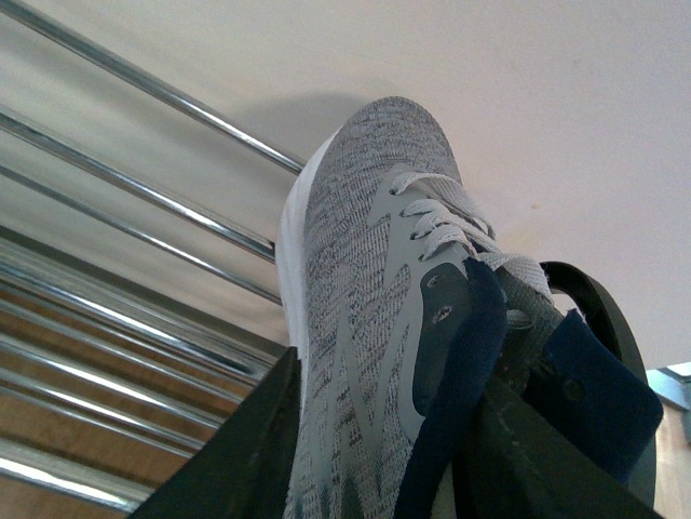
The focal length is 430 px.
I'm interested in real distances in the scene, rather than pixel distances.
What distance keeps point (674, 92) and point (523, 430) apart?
231 mm

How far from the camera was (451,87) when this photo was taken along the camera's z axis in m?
0.22

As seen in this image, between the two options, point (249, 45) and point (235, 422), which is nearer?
point (235, 422)

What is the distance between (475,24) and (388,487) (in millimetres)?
203

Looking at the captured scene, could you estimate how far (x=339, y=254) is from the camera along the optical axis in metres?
0.15

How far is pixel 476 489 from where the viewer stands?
7.3 cm

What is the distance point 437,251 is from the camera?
109mm

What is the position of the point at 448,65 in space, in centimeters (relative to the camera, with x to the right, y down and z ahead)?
(5.2, -10.1, 21.6)

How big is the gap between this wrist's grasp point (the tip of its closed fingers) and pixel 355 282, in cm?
3.6

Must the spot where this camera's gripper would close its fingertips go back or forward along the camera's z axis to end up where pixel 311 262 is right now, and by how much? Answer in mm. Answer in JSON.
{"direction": "forward", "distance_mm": 61}

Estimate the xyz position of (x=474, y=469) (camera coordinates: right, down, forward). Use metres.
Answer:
(0.022, 0.035, 0.074)

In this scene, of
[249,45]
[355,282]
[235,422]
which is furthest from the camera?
[249,45]

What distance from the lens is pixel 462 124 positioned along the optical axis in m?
0.24

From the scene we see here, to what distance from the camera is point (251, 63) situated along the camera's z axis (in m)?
0.23

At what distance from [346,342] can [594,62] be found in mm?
193

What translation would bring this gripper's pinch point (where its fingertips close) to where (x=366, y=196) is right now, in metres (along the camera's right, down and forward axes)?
(0.000, -0.048, 0.058)

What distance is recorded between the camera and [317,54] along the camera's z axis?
222mm

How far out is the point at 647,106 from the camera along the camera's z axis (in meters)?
0.22

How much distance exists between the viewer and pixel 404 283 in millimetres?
110

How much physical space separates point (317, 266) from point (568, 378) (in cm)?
8.8

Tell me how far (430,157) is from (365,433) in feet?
0.43

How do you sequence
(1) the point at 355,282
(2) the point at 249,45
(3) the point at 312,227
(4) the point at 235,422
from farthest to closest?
(2) the point at 249,45 → (3) the point at 312,227 → (1) the point at 355,282 → (4) the point at 235,422

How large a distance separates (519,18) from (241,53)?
0.460ft

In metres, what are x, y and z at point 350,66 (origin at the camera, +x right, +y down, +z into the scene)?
(0.002, -0.104, 0.225)

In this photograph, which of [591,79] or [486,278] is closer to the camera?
[486,278]

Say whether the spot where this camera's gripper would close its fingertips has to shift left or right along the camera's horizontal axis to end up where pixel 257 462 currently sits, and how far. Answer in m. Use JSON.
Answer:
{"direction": "left", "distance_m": 0.021}

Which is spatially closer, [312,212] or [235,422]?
[235,422]
